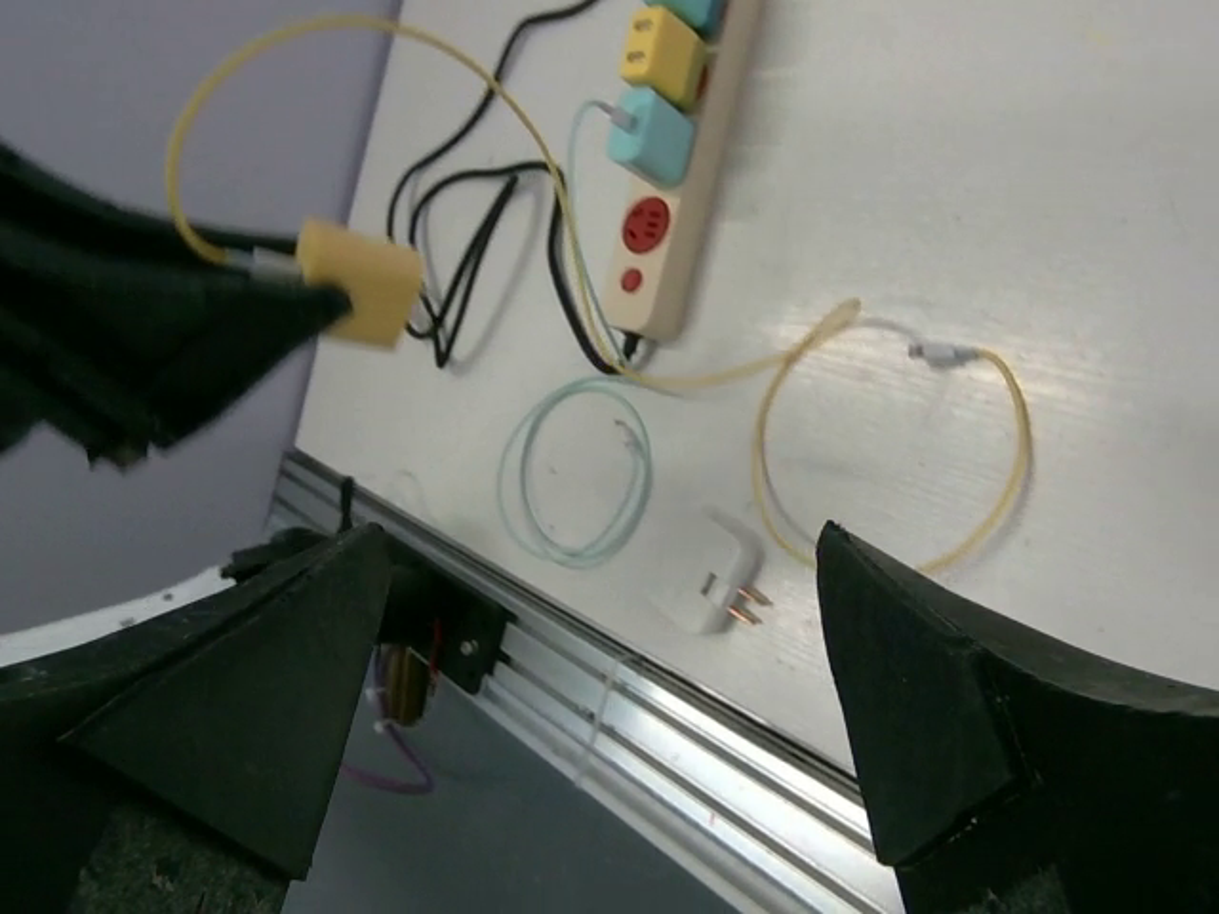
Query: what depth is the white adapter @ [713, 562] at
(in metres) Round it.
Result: 0.43m.
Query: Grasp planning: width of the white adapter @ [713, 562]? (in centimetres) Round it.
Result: 6cm.
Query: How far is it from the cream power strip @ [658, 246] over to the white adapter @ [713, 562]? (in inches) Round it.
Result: 8in.
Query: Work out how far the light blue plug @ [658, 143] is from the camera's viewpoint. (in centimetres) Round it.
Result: 43cm.
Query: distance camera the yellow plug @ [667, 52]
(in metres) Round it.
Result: 0.42m.
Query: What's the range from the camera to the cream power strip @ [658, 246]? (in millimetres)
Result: 462mm.
